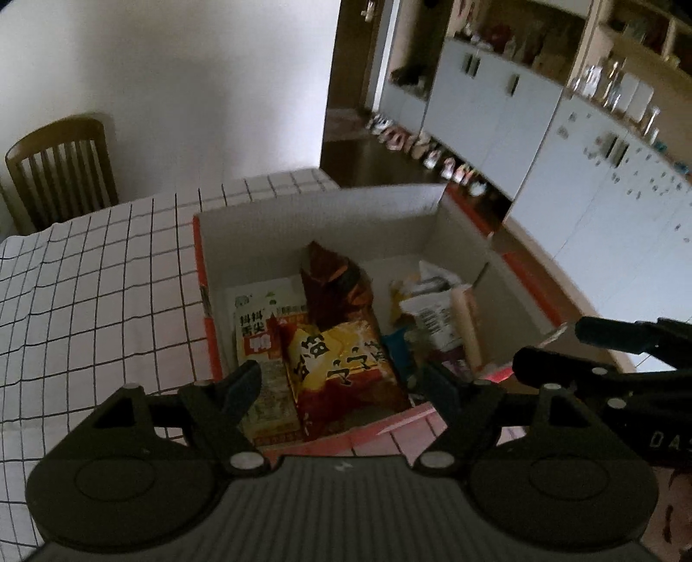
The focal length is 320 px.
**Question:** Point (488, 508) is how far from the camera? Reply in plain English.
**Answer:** Point (488, 508) sits about 4.2 cm away.

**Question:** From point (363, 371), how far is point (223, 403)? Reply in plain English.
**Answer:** About 12.2 cm.

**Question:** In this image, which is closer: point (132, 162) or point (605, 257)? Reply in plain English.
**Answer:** Going with point (132, 162).

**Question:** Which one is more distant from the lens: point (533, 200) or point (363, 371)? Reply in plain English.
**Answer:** I think point (533, 200).

